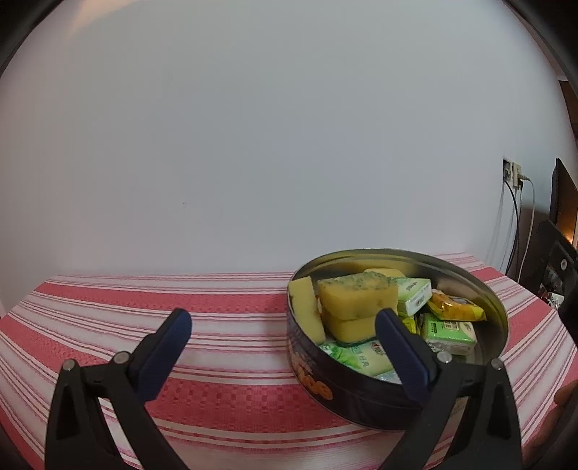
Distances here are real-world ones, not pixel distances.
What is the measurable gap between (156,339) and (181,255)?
0.348m

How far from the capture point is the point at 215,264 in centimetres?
40.6

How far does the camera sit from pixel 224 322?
27.8 centimetres

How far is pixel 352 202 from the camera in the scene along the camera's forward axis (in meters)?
0.400

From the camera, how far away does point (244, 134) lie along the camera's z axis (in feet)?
1.120

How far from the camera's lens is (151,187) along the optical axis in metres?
0.349

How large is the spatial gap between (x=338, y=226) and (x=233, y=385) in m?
0.324

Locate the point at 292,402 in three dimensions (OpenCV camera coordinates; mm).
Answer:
(8, 144, 165)

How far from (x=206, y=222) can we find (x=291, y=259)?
0.563ft

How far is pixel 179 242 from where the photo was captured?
0.385 meters

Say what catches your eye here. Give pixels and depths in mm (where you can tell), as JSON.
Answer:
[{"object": "round metal tin", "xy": [497, 307]}, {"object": "yellow snack packet", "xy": [455, 307], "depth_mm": 201}, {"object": "worktop", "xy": [224, 300], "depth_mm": 328}]

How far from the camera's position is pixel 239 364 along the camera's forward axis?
0.211 meters

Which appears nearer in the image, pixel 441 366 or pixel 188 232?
pixel 441 366

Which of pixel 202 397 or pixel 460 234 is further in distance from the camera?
pixel 460 234

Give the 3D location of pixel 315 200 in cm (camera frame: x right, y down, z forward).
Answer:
(5.7, -7.8, 39.2)

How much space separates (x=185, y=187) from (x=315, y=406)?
375mm

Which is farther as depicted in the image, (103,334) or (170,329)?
(103,334)

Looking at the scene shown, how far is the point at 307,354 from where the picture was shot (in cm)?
15.7
